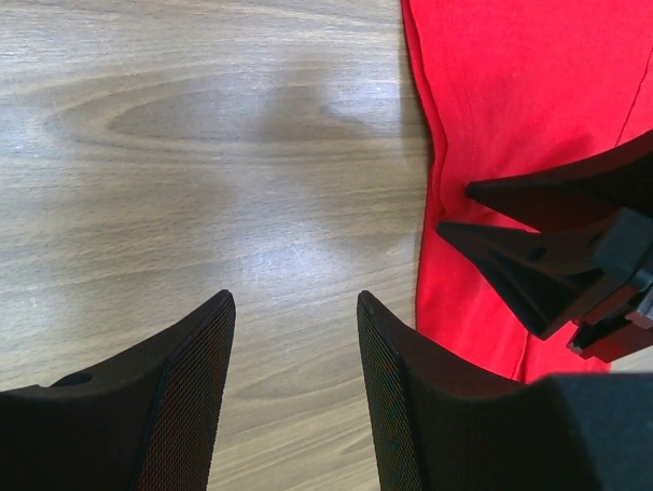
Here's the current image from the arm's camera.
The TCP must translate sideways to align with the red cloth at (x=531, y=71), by 140 millimeters right.
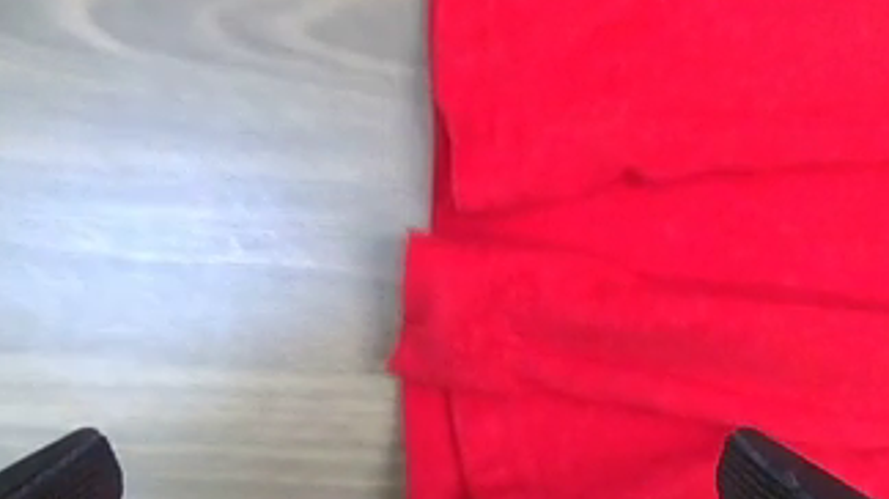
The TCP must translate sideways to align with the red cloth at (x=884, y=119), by 128 millimeters right.
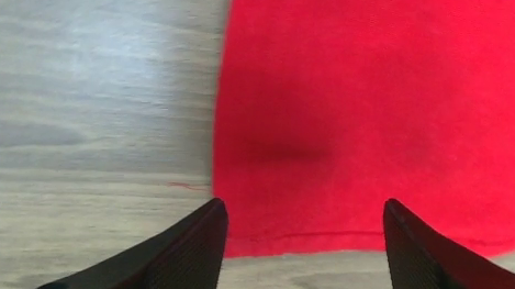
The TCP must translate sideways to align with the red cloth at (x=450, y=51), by 55 millimeters right.
